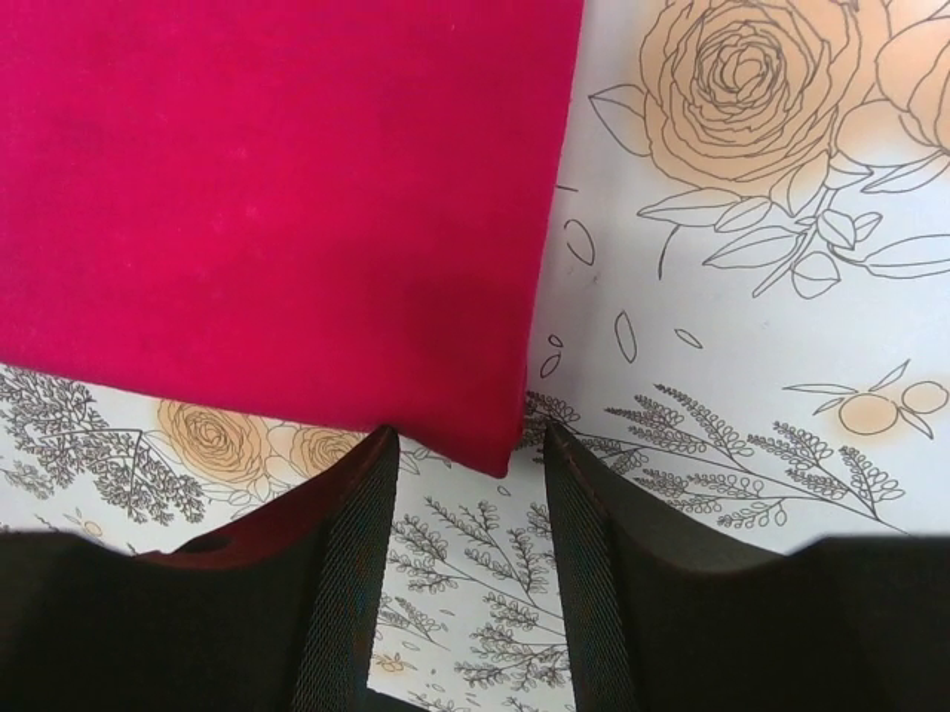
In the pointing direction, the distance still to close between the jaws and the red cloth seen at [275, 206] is 2.7 centimeters.
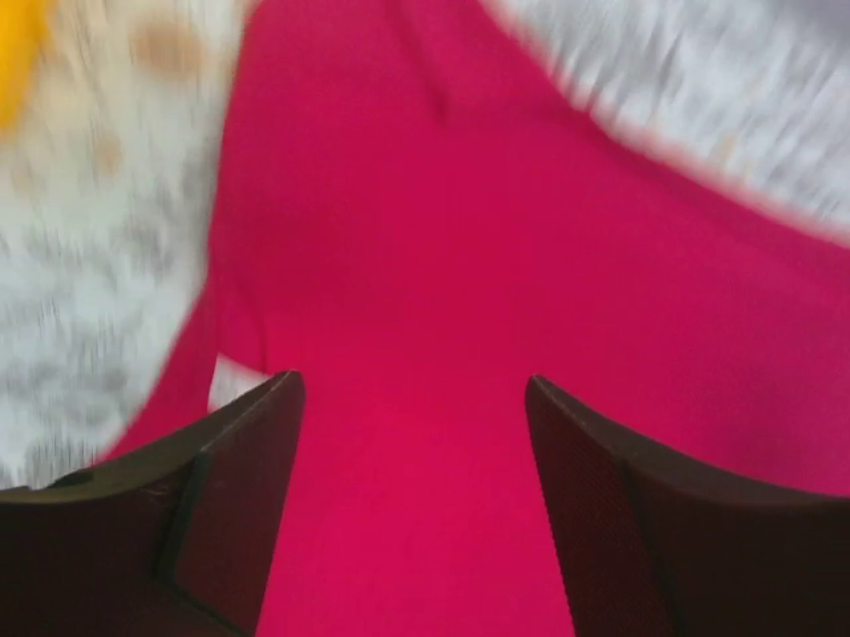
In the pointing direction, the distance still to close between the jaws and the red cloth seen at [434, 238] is 17.0 centimeters.
